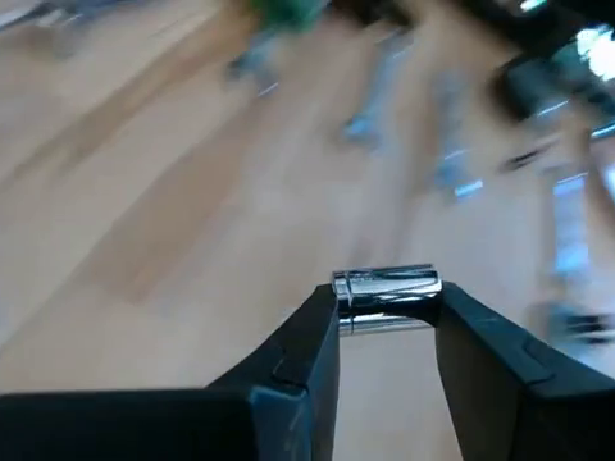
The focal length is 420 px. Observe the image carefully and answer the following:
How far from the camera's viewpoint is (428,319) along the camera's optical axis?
0.327 ft

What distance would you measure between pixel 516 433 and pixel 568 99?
1.725ft

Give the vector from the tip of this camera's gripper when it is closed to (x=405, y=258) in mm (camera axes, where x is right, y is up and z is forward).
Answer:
(37, 3, 135)

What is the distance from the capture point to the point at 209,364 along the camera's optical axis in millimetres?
172

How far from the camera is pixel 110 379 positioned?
157 millimetres

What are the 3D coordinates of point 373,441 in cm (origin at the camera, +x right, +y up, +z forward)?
(3.0, -9.4, 18.2)

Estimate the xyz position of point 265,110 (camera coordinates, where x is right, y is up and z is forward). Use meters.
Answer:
(-0.024, 0.072, 0.255)

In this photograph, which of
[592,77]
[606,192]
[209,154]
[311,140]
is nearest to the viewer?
[209,154]

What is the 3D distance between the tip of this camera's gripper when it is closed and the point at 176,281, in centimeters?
10.9

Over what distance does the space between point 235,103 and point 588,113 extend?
44.5cm

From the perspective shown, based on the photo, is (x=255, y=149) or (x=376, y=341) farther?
(x=255, y=149)

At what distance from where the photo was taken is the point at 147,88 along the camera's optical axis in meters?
0.227

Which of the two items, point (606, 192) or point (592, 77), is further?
point (592, 77)

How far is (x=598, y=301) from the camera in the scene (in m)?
0.300

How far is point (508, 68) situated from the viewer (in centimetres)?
36.4

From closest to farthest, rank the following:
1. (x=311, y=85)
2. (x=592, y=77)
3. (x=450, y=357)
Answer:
(x=450, y=357) < (x=311, y=85) < (x=592, y=77)

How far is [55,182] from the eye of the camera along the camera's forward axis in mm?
185

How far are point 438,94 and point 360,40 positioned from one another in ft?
0.261

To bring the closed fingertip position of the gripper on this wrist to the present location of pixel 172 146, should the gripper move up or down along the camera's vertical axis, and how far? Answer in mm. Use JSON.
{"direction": "up", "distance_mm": 62}

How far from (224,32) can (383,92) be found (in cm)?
12.0

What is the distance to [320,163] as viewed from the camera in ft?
0.825

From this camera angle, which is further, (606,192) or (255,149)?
(606,192)

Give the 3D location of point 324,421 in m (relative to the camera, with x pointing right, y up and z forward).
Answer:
(0.003, -0.035, 0.074)

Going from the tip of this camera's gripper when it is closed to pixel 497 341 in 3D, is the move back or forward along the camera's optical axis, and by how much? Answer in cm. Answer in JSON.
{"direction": "back", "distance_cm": 3.8}

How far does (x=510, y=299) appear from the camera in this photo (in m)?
0.261

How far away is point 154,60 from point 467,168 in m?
0.225

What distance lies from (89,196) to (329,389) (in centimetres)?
15.3
